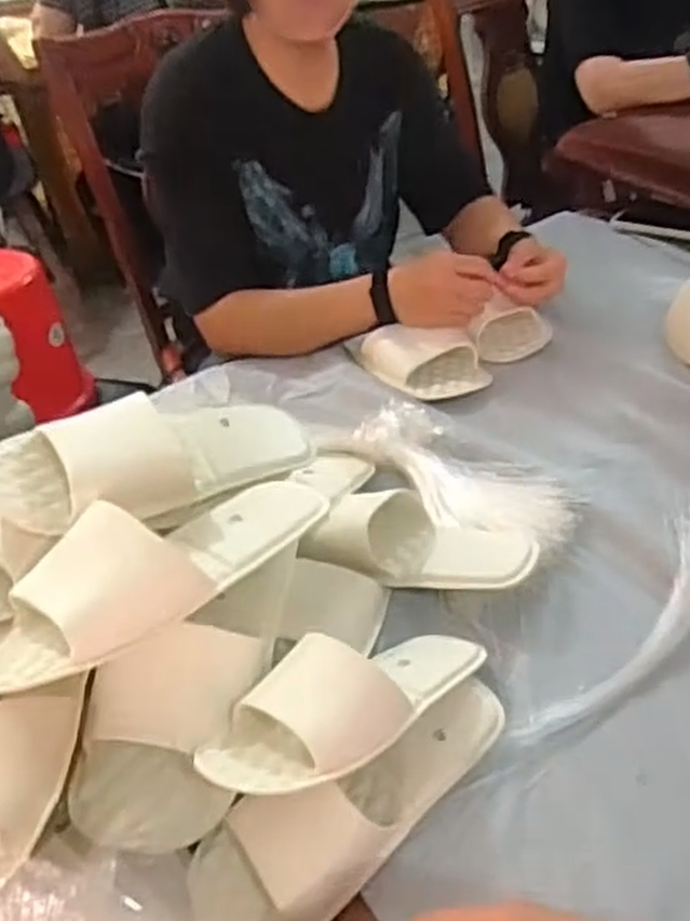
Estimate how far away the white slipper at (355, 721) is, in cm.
56.4
